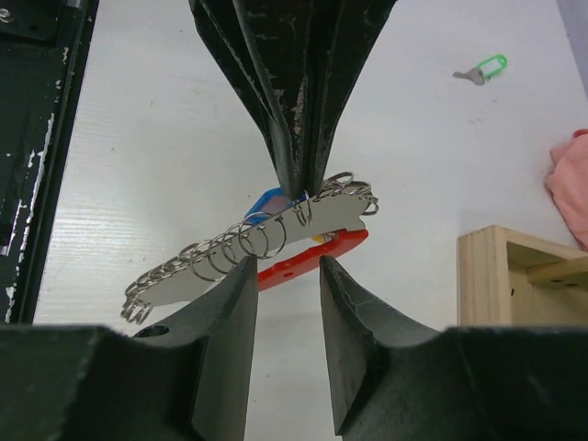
- Ranking point (292, 325) and point (429, 268) by distance from the camera, which comes out farther?
- point (429, 268)
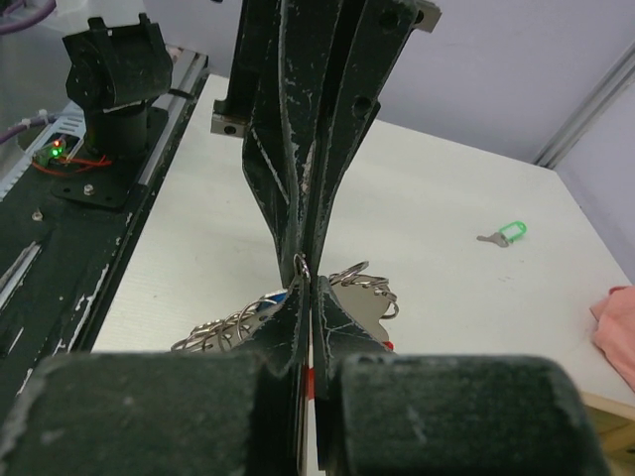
- Ranking point (184, 20) and point (318, 312) by distance from the camera, which comes out farther?
- point (184, 20)
